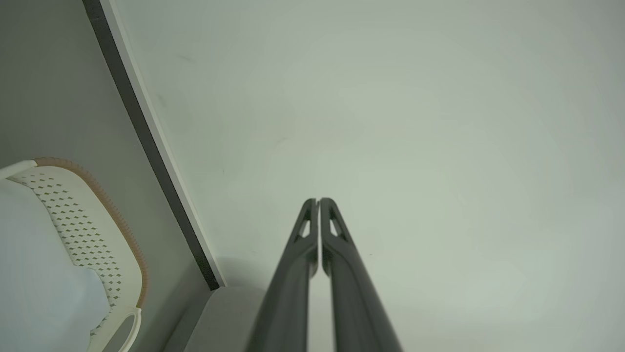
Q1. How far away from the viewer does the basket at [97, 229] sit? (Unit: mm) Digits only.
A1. 387

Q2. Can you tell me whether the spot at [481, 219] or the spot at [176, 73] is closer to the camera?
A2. spot at [176, 73]

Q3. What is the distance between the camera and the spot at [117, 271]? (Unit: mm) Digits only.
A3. 423

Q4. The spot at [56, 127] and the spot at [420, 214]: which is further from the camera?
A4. spot at [420, 214]

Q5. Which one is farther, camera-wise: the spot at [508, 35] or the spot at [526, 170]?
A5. spot at [526, 170]

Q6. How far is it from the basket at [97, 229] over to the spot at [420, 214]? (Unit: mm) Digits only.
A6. 738

